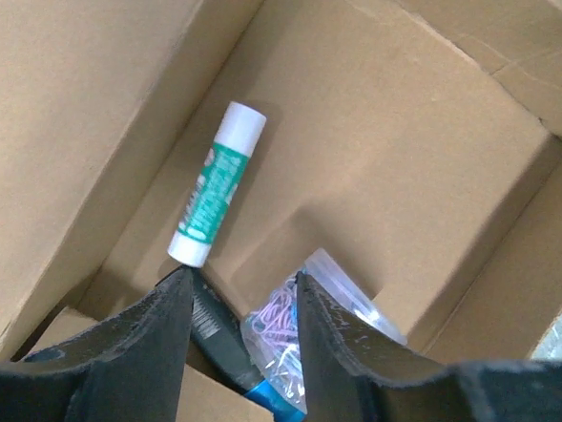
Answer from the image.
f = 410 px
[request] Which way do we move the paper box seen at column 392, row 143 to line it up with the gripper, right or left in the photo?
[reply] left
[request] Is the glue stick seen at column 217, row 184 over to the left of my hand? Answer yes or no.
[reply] Yes
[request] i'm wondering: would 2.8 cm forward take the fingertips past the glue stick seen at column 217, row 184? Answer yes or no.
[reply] No
